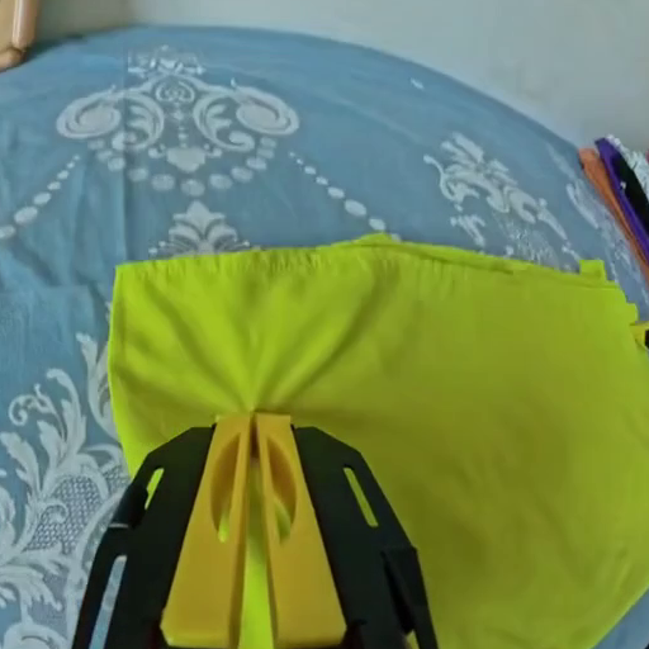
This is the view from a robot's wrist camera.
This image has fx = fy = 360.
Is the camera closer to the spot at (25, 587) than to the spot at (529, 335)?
yes
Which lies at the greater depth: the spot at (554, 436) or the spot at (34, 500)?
the spot at (554, 436)
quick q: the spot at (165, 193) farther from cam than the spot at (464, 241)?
no
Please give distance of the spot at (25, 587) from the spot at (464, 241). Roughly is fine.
around 60 cm
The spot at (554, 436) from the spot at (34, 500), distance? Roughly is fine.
around 53 cm
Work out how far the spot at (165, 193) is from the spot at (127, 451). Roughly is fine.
around 29 cm
